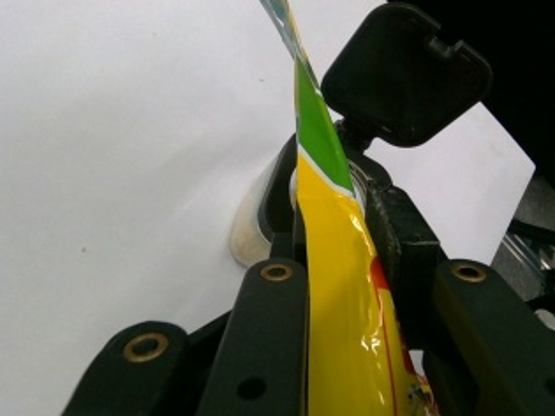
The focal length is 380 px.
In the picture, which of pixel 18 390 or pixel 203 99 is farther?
pixel 203 99

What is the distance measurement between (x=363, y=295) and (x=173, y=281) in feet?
0.64

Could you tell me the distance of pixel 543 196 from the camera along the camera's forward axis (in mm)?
1330

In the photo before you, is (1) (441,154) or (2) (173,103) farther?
(1) (441,154)

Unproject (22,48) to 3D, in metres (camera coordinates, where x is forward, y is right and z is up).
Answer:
(0.263, -0.166, 0.104)

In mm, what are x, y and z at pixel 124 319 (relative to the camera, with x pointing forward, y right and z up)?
(236, -91, -67)

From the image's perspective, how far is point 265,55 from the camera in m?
0.33

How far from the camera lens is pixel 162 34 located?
0.30 m

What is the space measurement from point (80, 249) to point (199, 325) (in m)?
0.09

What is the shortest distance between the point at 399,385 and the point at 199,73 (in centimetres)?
28.5

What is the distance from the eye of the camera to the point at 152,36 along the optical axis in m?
0.30

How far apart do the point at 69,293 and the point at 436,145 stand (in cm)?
33.5

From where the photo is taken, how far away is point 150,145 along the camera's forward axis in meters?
0.27

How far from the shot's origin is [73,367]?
0.722 feet

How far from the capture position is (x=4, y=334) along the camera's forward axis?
0.704 ft

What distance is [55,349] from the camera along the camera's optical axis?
22.0 centimetres

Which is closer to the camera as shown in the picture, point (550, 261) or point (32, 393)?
point (32, 393)

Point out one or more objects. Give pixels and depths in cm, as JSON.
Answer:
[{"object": "packet", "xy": [333, 295], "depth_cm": 7.8}]
